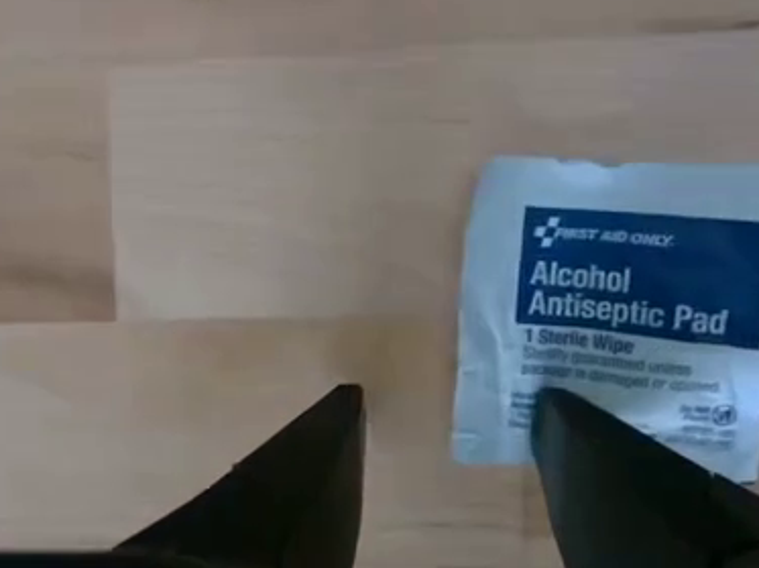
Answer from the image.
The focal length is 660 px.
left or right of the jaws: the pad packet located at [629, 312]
right
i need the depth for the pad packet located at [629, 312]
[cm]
10.1 cm
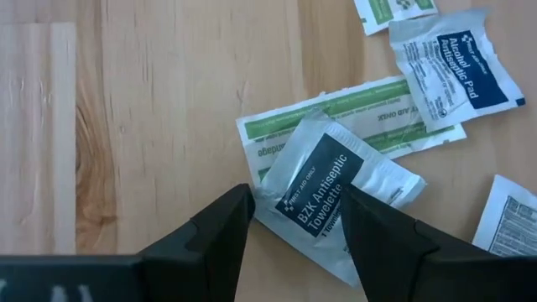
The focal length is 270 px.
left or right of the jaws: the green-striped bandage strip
right
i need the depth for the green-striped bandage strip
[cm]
11.7 cm
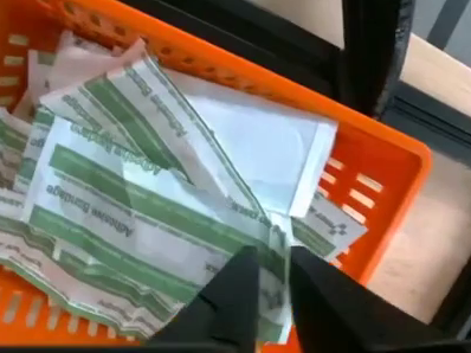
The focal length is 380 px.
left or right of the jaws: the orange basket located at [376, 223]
right
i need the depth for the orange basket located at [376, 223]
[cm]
14.2 cm
